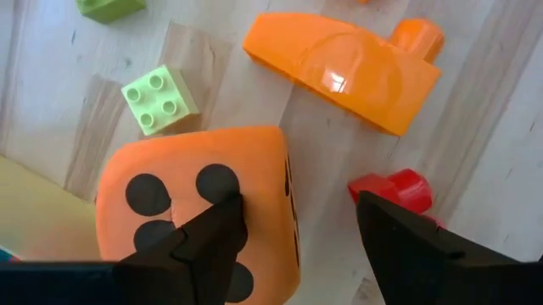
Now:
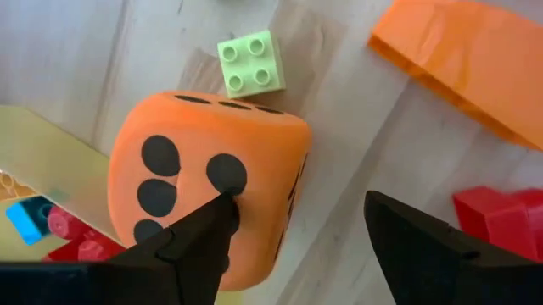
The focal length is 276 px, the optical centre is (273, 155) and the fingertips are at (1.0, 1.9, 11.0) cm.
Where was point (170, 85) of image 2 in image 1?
[73, 114]
